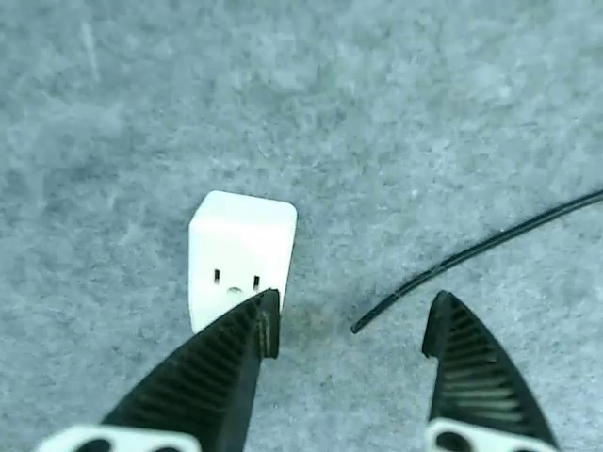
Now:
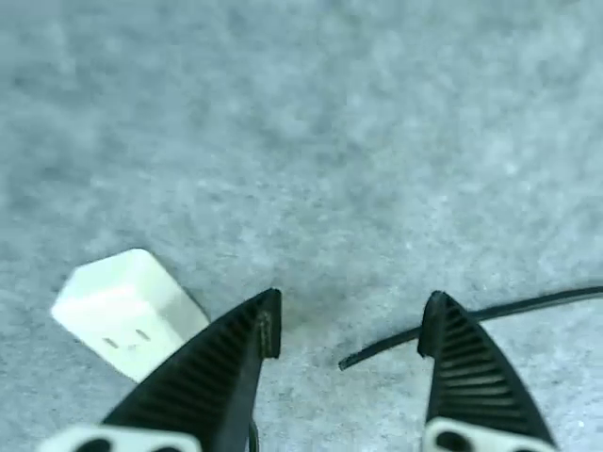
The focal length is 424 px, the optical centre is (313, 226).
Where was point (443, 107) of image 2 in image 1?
[429, 47]
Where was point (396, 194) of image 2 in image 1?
[398, 145]
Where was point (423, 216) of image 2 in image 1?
[428, 163]
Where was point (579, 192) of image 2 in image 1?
[576, 115]
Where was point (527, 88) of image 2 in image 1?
[505, 16]
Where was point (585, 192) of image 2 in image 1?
[582, 114]
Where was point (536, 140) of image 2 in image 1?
[524, 68]
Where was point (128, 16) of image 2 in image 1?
out of view
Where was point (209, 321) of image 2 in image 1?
hidden
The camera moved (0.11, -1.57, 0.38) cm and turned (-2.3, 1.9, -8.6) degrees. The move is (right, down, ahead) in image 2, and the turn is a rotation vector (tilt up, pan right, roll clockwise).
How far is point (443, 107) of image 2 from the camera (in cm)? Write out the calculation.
Same point in image 1: (429, 47)
Lens distortion: small
Without the rotation = (429, 47) rotated by (2.3, -1.9, 8.6) degrees = (443, 47)
Shift in y = 47 - 107 = -60 px
Pixels from centre = 47 - 226 = -179 px
Depth = (focal length * move down - pixels from centre * move ahead) / shift = (424 * (-1.57) - (-179) * 0.38) / (-60) = (-665.68 - (-68.02)) / (-60) = -597.66 / (-60) = 10.0 cm
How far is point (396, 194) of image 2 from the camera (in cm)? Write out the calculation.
Same point in image 1: (398, 145)
Lens distortion: small
Without the rotation = (398, 145) rotated by (2.3, -1.9, 8.6) degrees = (397, 141)
Shift in y = 141 - 194 = -53 px
Pixels from centre = 141 - 226 = -85 px
Depth = (focal length * move down - pixels from centre * move ahead) / shift = (424 * (-1.57) - (-85) * 0.38) / (-53) = (-665.68 - (-32.3)) / (-53) = -633.38 / (-53) = 12.0 cm
